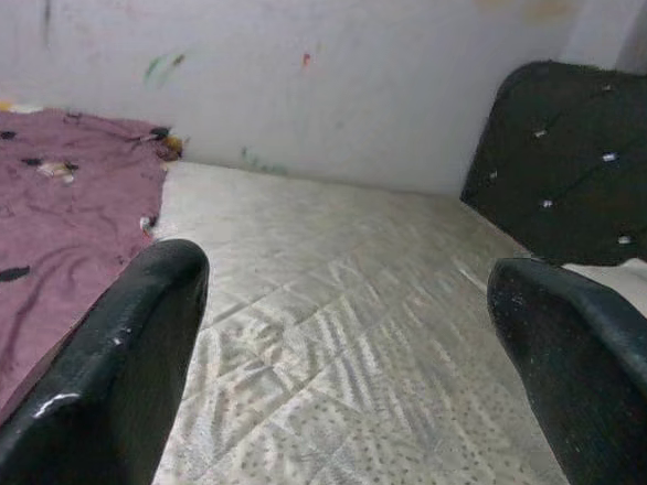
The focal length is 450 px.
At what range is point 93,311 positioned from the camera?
7.0 centimetres

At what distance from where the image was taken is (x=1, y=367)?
0.531m

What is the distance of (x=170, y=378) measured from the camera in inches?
3.20

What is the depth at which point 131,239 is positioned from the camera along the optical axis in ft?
2.859

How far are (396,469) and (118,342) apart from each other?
22.66 inches

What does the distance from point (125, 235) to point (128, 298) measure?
88.4cm

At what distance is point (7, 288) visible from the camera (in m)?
0.669

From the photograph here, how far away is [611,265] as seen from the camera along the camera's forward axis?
44.54 inches

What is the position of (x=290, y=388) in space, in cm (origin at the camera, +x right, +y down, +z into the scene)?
(-4.7, 21.0, 64.1)

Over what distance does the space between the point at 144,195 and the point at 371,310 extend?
24.16 inches

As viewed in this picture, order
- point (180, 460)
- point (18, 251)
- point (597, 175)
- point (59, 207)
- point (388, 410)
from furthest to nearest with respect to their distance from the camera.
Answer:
point (597, 175) > point (59, 207) > point (18, 251) > point (388, 410) > point (180, 460)

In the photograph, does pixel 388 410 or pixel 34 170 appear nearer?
pixel 388 410

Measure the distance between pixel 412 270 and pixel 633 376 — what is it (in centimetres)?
104.6

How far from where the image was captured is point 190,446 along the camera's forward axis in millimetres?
523

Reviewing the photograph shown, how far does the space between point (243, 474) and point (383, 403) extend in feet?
0.766

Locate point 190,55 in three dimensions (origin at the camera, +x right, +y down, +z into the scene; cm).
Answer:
(-39.9, -56.2, 132.9)

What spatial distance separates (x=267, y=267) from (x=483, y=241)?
75.8cm

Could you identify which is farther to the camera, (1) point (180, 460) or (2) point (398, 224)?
(2) point (398, 224)

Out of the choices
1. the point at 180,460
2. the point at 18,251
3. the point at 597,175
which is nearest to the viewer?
the point at 180,460

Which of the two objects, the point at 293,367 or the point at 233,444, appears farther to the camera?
the point at 293,367

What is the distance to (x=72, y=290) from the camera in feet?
2.287

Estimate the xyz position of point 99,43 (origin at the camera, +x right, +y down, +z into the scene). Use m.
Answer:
(-0.636, -0.567, 1.257)

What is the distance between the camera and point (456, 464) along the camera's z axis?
1.919 feet
